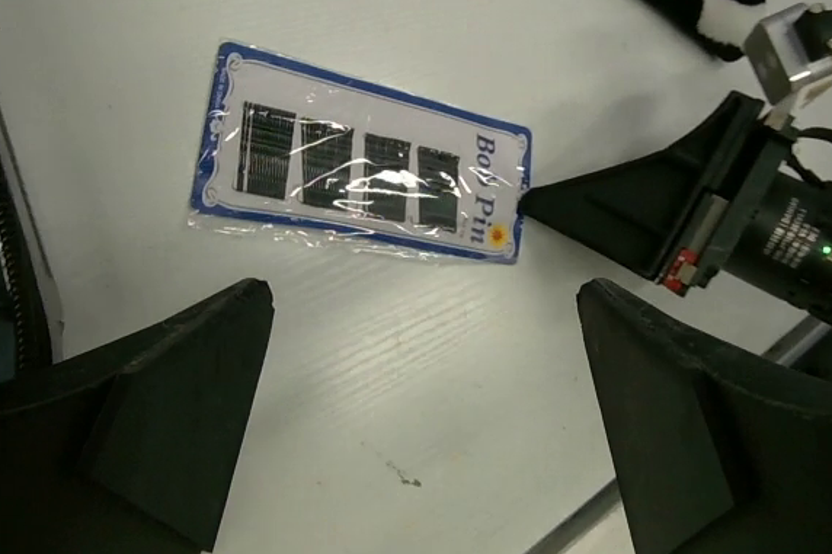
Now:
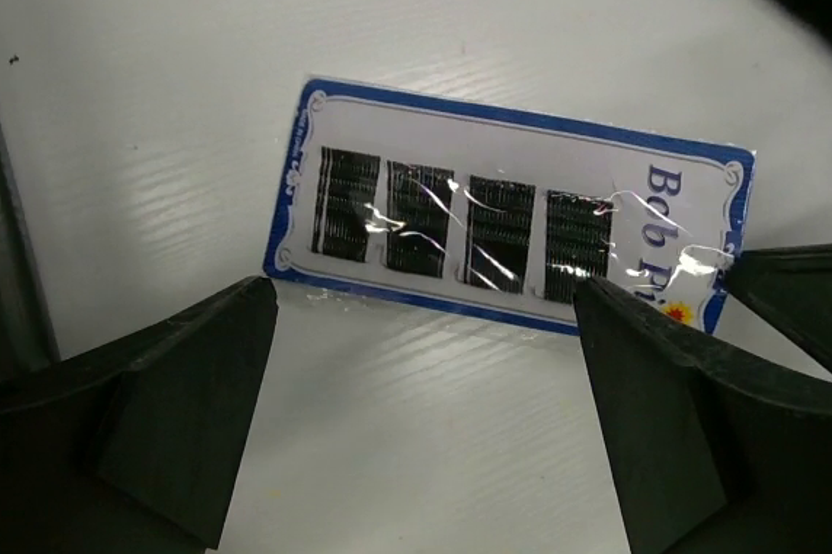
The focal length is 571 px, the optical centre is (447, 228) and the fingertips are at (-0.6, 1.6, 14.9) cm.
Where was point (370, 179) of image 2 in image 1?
[286, 131]
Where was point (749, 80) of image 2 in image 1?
[620, 55]
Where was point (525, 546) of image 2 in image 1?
[470, 445]
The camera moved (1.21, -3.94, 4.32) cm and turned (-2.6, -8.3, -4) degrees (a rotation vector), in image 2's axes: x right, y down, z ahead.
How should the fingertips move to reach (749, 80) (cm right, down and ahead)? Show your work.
Same point in image 1: (620, 55)
Lens distortion: small
Without the rotation = (620, 55) rotated by (2.6, 8.3, 4) degrees = (732, 32)
Disparity in y = 32 − 80 = -48 px
Pixels from centre = 32 − 228 = -196 px
Depth = (focal length × move down − pixels from centre × move ahead) / disparity = (571 × (-3.94) − (-196) × 4.32) / (-48) = (-2249.74 − (-846.72)) / (-48) = -1403.02 / (-48) = 29.2 cm
Right of the camera ≈ 15.6 cm
Down from the camera ≈ -7.6 cm
Offset = (right, down, depth) − fingertips = (15.6, -7.6, 29.2) − (-0.6, 1.6, 14.9) = (16.2, -9.2, 14.3) cm
Is that point where the fingertips would close? no
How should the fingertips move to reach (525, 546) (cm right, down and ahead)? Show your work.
Same point in image 1: (470, 445)
Lens distortion: small
Without the rotation = (470, 445) rotated by (2.6, 8.3, 4) degrees = (538, 423)
Disparity in y = 423 − 546 = -123 px
Pixels from centre = 423 − 228 = 195 px
Depth = (focal length × move down − pixels from centre × move ahead) / disparity = (571 × (-3.94) − 195 × 4.32) / (-123) = (-2249.74 − 842.4) / (-123) = -3092.14 / (-123) = 25.1 cm
Right of the camera = (x − centre x) × depth / focal length = (525 − 447) × 25.1 / 571 = 3.4 cm
Down from the camera = (y − centre y) × depth / focal length = (546 − 228) × 25.1 / 571 = 14.0 cm
Offset = (right, down, depth) − fingertips = (3.4, 14.0, 25.1) − (-0.6, 1.6, 14.9) = (4.0, 12.4, 10.2) cm
Is that point where the fingertips would close? no
